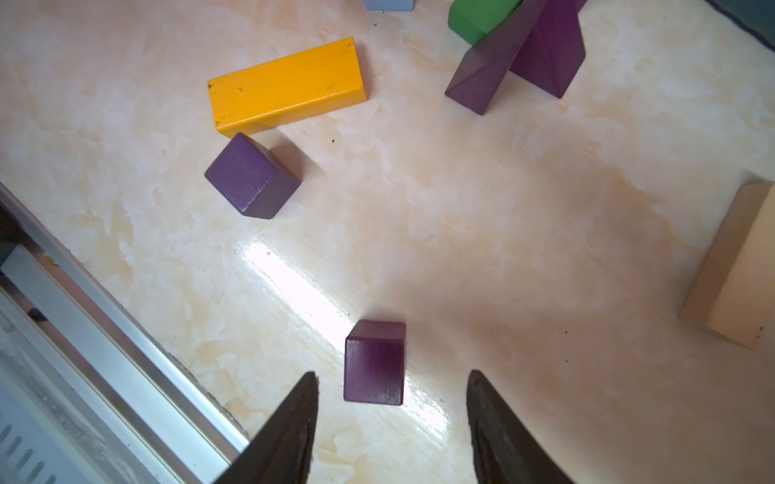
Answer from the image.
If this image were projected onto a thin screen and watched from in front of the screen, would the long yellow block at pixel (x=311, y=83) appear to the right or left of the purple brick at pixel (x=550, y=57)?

left

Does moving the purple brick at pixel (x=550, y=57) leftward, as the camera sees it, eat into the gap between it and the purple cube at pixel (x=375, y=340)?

yes

